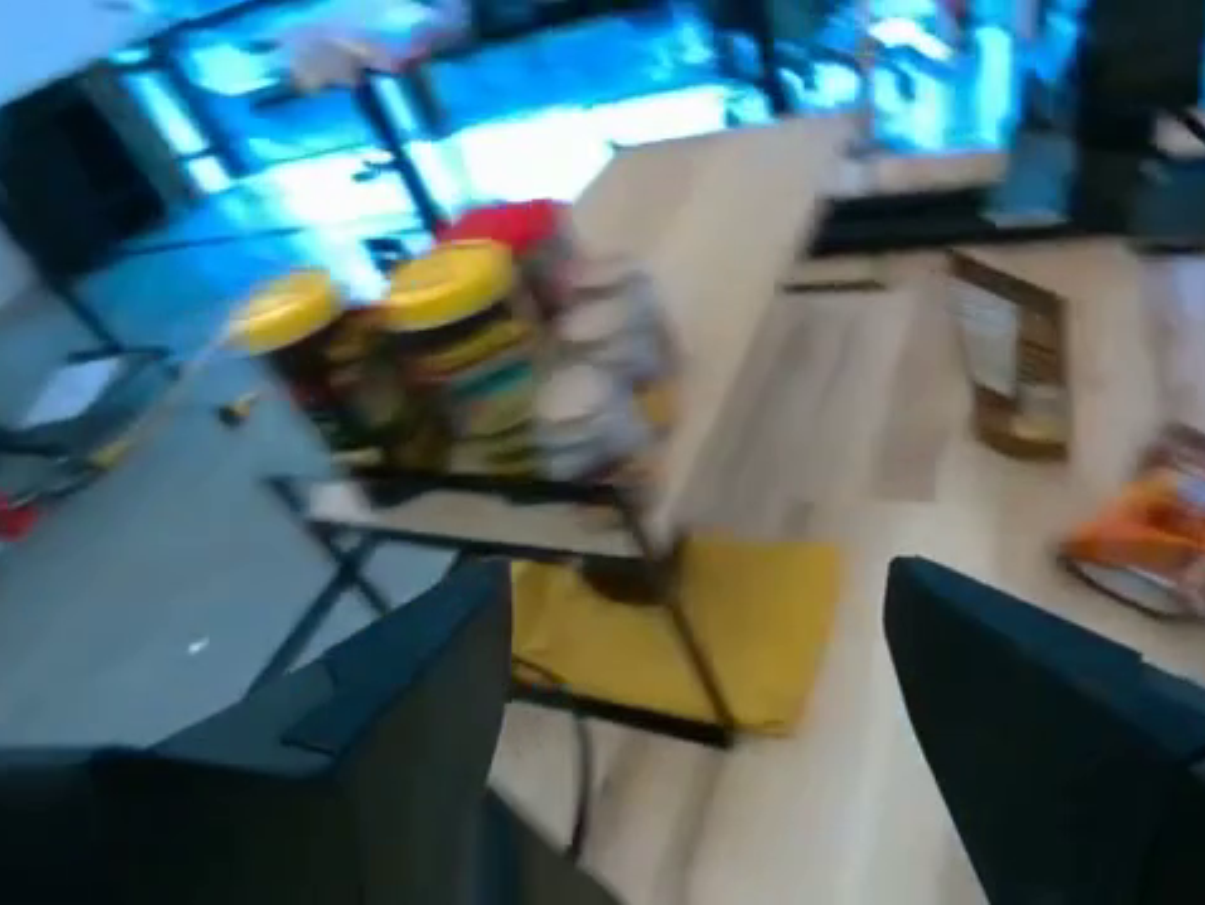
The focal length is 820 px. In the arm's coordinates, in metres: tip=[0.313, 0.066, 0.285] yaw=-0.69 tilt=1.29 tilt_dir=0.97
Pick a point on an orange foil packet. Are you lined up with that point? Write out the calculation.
Orange foil packet: pixel (1198, 530)
Spot straight below the gripper: below the picture
Error right in the picture ≈ 0.202 m
Error up in the picture ≈ 0.216 m
Picture right, in the arm's axes = (cos(yaw), sin(yaw)) = (cos(-0.69), sin(-0.69)) = (0.771, -0.637)
Picture up, in the arm's axes = (-sin(yaw), cos(yaw)) = (0.637, 0.771)
Move = error right · picture right + error up · picture up = 0.202 · (0.771, -0.637) + 0.216 · (0.637, 0.771) = (0.293, 0.038) m
Goal = tip + move = (0.313, 0.066) + (0.293, 0.038) = (0.606, 0.104) m
Distance to move = √(0.293² + 0.038²) = 0.295 m
Lined up (within 0.02 m)? 0.295 ≥ 0.02, so no
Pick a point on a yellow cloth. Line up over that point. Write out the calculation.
Yellow cloth: pixel (760, 588)
Spot straight below the gripper: below the picture
Error right in the picture ≈ -0.013 m
Error up in the picture ≈ 0.248 m
Picture right, in the arm's axes = (cos(yaw), sin(yaw)) = (cos(-0.69), sin(-0.69)) = (0.771, -0.637)
Picture up, in the arm's axes = (-sin(yaw), cos(yaw)) = (0.637, 0.771)
Move = error right · picture right + error up · picture up = -0.013 · (0.771, -0.637) + 0.248 · (0.637, 0.771) = (0.148, 0.199) m
Goal = tip + move = (0.313, 0.066) + (0.148, 0.199) = (0.461, 0.265) m
Distance to move = √(0.148² + 0.199²) = 0.248 m
Lined up already (within 0.02 m)? 0.248 ≥ 0.02, so no
